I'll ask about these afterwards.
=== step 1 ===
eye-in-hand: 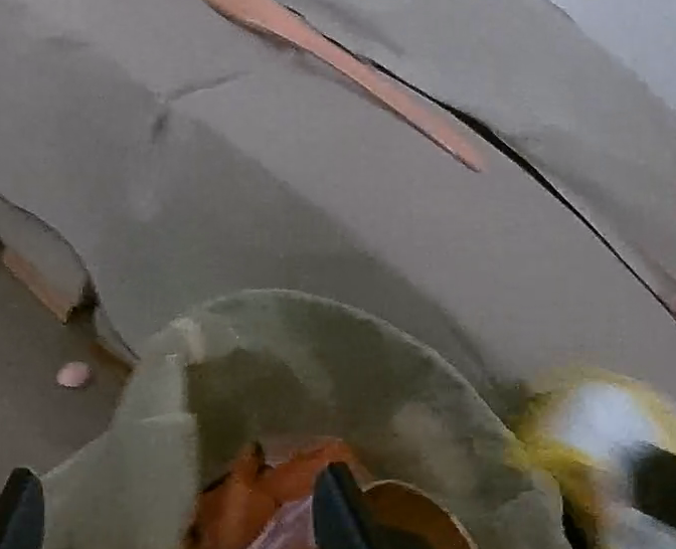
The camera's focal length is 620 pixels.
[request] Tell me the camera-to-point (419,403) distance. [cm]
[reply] 31.6 centimetres
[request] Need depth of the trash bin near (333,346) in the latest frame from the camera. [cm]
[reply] 30.3 centimetres
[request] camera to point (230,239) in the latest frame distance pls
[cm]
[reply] 61.3 centimetres
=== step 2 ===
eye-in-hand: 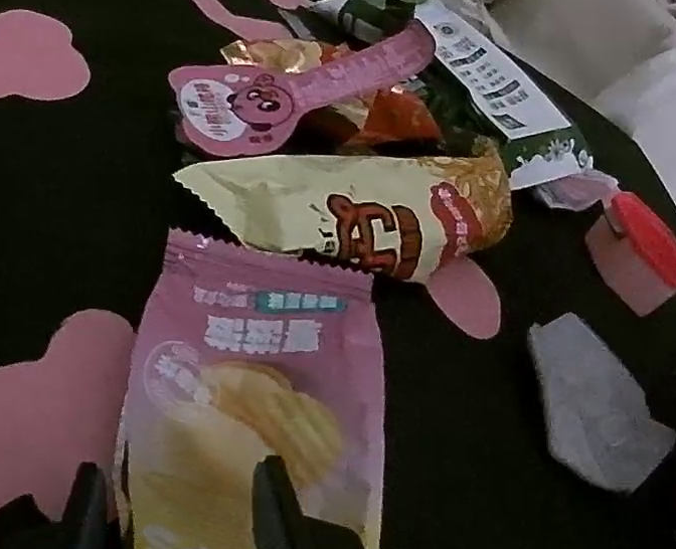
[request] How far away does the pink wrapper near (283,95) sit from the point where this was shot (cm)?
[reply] 21.1 centimetres
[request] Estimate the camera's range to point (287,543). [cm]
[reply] 8.9 centimetres
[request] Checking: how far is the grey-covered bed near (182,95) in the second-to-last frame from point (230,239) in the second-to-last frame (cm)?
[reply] 16.1 centimetres
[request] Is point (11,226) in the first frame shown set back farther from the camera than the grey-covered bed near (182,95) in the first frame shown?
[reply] yes
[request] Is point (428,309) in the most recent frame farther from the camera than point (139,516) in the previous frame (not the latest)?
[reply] yes
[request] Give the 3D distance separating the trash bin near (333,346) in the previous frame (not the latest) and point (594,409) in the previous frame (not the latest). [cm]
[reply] 15.9 centimetres
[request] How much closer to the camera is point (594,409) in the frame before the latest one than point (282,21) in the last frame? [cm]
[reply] 16.2 centimetres
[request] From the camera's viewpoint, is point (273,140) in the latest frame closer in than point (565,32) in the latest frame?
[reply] yes
